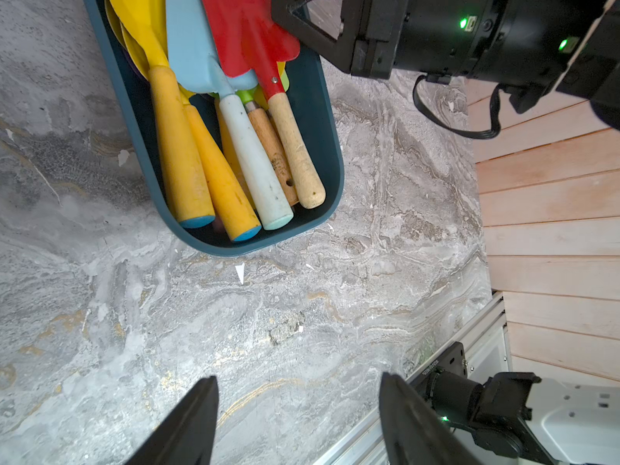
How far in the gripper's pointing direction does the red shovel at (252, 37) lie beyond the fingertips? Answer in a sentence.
The fingertips would draw level with the red shovel at (252, 37) after a forward move of 17.9 centimetres.
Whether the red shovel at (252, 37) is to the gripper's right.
No
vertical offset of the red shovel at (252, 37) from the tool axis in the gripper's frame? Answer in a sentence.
In gripper coordinates, the vertical correction needed to align with the red shovel at (252, 37) is 12.6 centimetres up.
